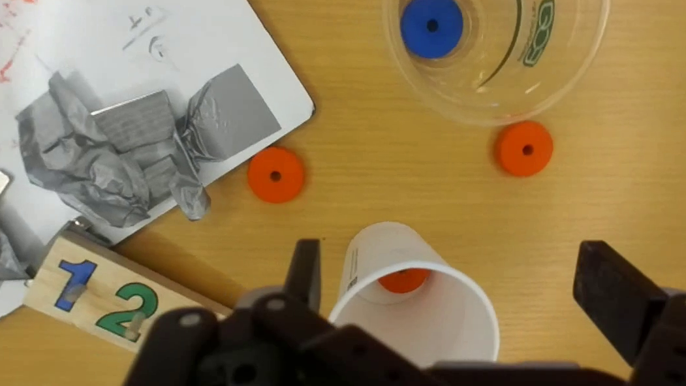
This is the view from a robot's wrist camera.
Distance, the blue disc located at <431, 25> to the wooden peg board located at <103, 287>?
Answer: It comes to 259 millimeters.
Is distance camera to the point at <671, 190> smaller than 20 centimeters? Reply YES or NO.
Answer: NO.
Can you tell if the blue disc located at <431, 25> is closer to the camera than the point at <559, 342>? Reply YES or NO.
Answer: YES.
